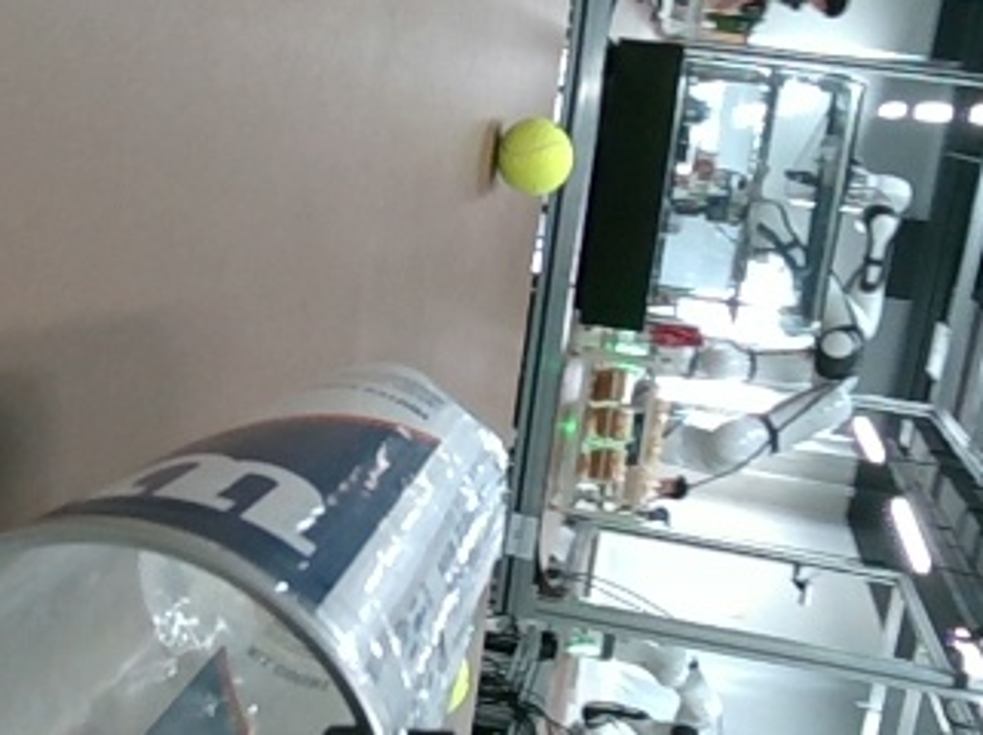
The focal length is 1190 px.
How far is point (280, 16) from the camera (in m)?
0.470
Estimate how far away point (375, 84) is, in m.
0.624
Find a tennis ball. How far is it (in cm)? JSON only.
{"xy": [537, 151], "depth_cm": 104.6}
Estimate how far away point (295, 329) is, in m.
0.557
